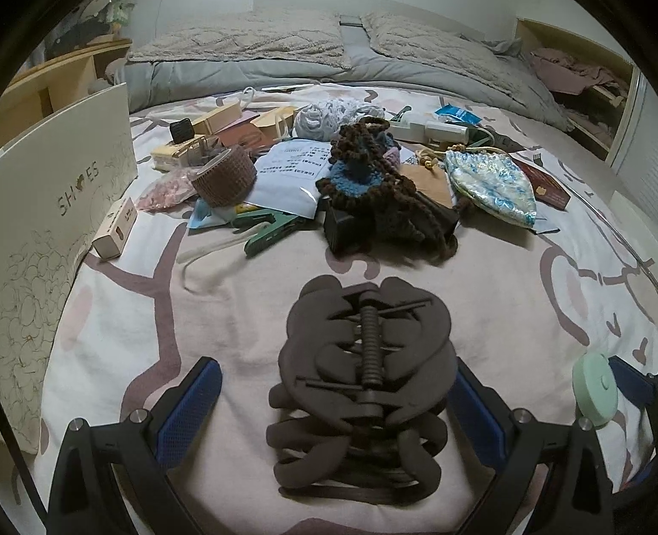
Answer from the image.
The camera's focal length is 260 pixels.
Query: How much distance separates the camera from the point at (467, 94)?
[A] 0.65m [B] 1.44m
Result: [A] 0.65m
Query: Identify the one closer to the camera: the point at (165, 279) or the point at (420, 460).
[A] the point at (165, 279) [B] the point at (420, 460)
Result: [B] the point at (420, 460)
Query: Estimate how far from the lens the point at (354, 172) is.
[A] 0.31m [B] 0.15m
Result: [B] 0.15m
Query: How far off is the point at (326, 97) from the point at (345, 239)?
[A] 0.59m [B] 0.34m
Result: [B] 0.34m
Query: How much farther than the point at (345, 239) is the point at (326, 97) from the camera?
[A] 0.38m [B] 0.66m [C] 0.22m
Result: [C] 0.22m
